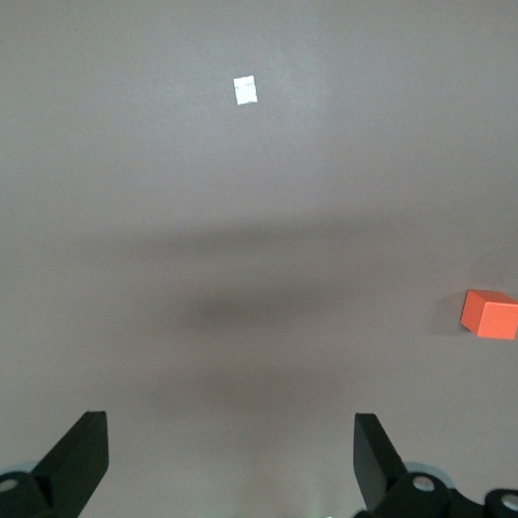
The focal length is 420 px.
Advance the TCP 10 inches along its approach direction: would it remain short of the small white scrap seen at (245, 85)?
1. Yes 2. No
1. Yes
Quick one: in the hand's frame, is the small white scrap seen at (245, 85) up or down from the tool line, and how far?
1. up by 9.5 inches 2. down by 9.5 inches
1. up by 9.5 inches
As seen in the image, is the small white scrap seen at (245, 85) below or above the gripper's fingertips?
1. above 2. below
1. above
